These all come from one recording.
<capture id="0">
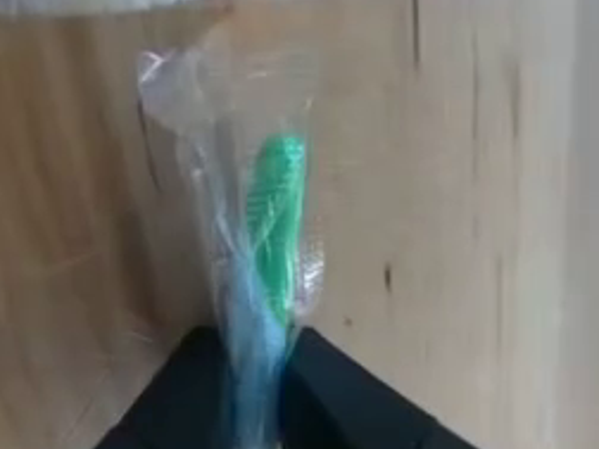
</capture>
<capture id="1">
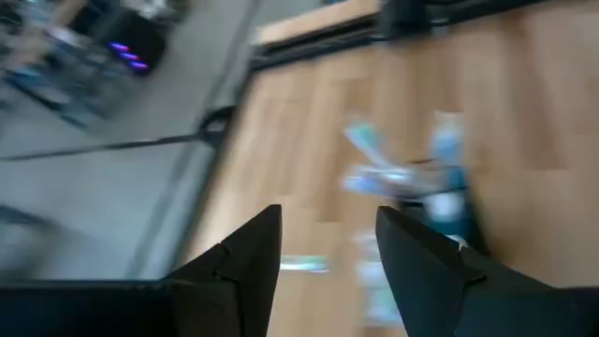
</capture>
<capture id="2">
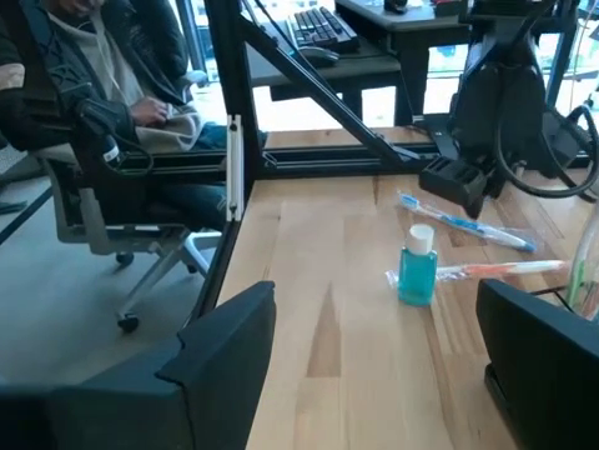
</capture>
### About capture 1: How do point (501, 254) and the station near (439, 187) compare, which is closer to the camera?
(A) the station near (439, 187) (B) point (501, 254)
(A) the station near (439, 187)

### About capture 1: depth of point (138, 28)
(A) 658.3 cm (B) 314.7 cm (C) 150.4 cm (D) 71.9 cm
(B) 314.7 cm

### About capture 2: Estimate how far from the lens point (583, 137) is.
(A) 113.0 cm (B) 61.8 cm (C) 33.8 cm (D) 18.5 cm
(C) 33.8 cm

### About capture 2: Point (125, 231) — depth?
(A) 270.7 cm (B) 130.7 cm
(B) 130.7 cm

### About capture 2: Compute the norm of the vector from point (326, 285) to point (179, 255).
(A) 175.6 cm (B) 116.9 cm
(B) 116.9 cm

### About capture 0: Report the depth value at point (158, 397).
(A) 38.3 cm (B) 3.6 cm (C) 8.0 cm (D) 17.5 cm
(C) 8.0 cm

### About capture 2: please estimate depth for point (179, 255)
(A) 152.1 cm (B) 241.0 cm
(A) 152.1 cm

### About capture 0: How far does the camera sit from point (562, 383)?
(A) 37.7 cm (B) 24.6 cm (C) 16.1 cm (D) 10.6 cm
(D) 10.6 cm

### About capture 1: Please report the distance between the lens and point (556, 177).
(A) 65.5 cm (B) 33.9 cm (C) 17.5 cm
(B) 33.9 cm

